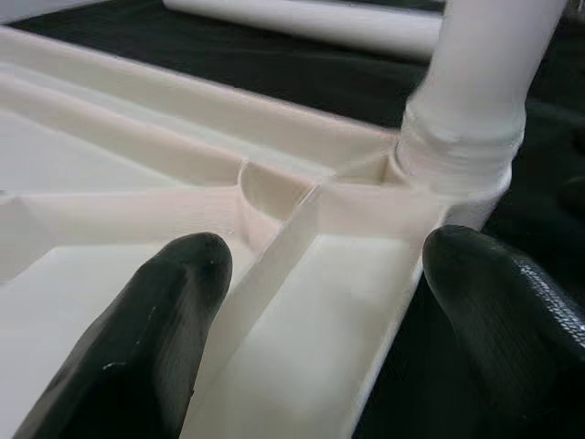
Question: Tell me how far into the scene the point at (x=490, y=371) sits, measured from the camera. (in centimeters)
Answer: The camera is 7.1 cm from the point at (x=490, y=371).

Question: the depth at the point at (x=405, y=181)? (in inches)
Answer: That's 6.6 in.

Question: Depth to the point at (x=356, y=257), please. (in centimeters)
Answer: It's roughly 16.2 cm from the lens.

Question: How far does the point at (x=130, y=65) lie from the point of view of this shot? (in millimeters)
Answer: I'd estimate 246 mm.

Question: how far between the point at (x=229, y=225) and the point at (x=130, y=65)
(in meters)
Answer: About 0.157 m, straight-line.

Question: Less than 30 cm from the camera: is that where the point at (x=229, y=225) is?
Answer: Yes

